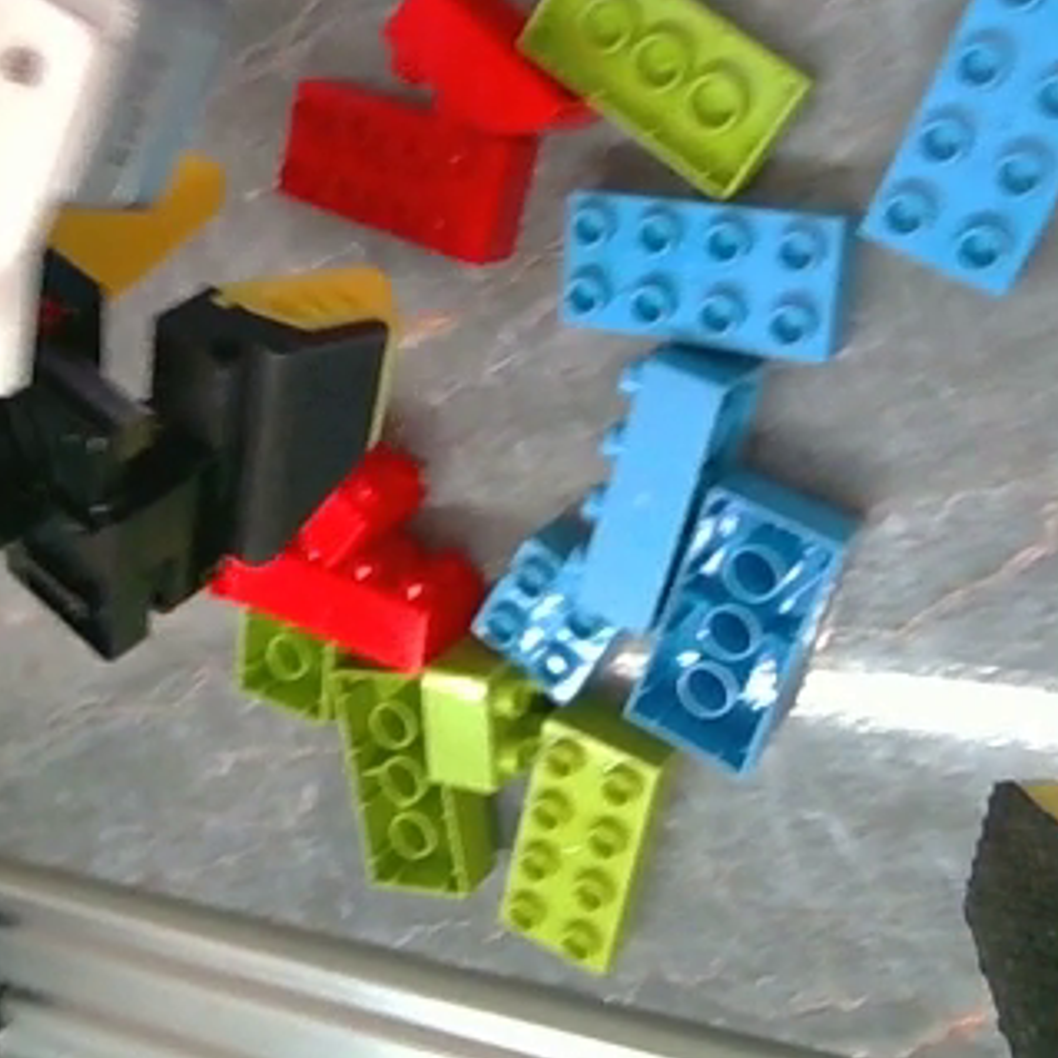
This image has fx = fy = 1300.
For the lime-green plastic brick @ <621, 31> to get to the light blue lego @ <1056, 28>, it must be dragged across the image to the right.
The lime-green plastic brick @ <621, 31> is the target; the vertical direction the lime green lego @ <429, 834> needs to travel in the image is up.
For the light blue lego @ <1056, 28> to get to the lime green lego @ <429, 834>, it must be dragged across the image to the left.
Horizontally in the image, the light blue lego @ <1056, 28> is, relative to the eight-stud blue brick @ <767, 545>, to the right.
